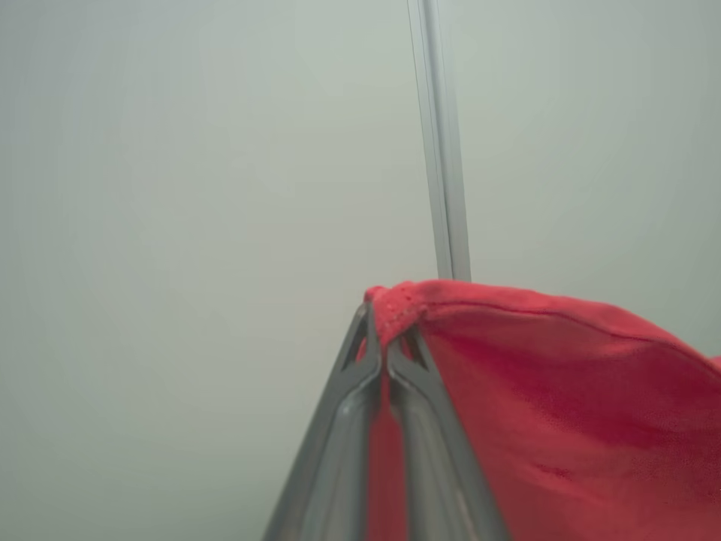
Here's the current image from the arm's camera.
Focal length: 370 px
Question: Where along the depth axis is the spot at (668, 52), counting from the camera in cm?
Answer: 72 cm.

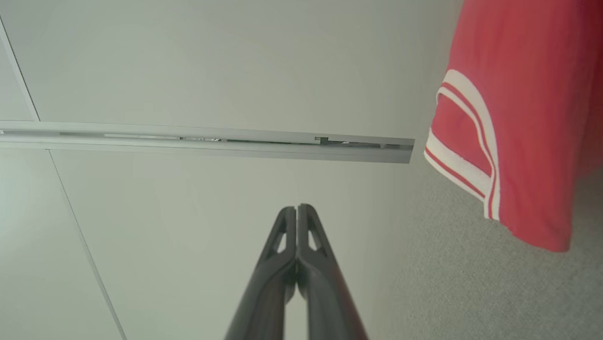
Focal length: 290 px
Question: Where along the depth axis is the spot at (152, 80), counting from the camera in cm?
Answer: 71 cm.

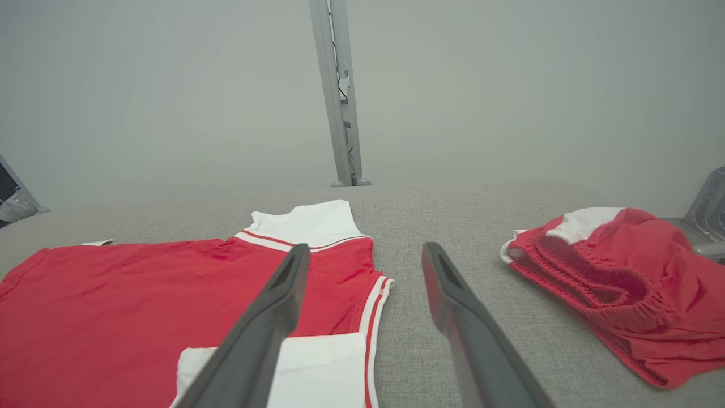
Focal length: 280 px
Question: Where along the depth axis is the spot at (425, 328), counting from the camera in cm?
Answer: 22 cm.

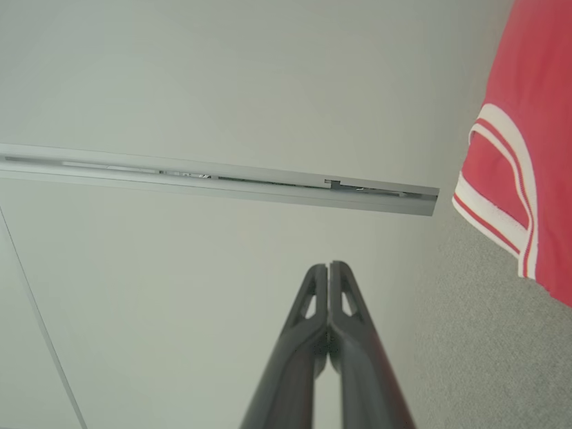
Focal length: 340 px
Question: Where along the depth axis is the spot at (334, 50), counting from the camera in cm?
Answer: 64 cm.

